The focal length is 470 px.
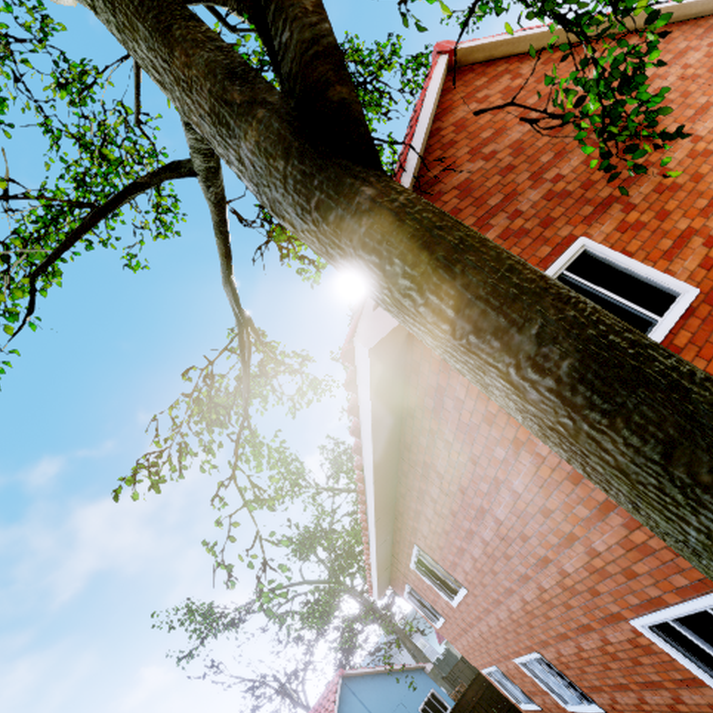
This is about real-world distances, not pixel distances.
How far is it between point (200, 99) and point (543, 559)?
6.30 meters

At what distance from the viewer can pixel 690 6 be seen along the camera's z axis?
922 centimetres

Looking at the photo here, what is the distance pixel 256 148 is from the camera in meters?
2.47

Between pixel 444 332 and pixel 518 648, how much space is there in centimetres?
1012

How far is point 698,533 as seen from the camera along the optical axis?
1555 millimetres

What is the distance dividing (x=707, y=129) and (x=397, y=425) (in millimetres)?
6180

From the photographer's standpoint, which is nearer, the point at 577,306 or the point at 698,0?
the point at 577,306

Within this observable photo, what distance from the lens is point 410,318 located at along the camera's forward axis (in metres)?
2.14

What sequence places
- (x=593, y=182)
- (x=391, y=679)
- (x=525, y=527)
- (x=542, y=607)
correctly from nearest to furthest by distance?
(x=525, y=527) → (x=593, y=182) → (x=542, y=607) → (x=391, y=679)

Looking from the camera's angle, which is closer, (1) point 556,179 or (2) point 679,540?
(2) point 679,540

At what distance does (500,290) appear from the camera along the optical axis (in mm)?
1887

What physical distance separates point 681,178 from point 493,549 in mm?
5766

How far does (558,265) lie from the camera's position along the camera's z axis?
220 inches

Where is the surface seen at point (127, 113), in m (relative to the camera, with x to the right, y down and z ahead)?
(-4.72, -4.98, 10.19)

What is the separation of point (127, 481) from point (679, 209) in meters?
8.89

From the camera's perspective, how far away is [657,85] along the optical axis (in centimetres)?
803

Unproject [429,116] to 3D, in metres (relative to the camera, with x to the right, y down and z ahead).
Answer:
(1.06, -3.45, 7.21)

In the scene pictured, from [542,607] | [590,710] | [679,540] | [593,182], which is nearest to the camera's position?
[679,540]

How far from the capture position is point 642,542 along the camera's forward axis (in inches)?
174

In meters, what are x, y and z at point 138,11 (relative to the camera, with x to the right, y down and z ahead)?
(-1.26, -1.99, 2.91)

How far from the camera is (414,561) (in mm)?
10924

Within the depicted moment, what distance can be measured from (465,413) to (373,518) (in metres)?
4.21

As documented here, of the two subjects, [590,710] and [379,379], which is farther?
[590,710]
